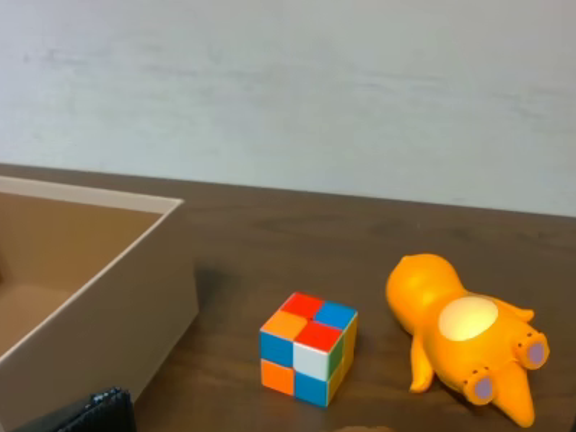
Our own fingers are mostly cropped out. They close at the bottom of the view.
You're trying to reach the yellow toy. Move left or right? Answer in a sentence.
To center on the yellow toy, the arm must translate right.
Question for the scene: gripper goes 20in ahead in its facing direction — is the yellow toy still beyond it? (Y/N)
N
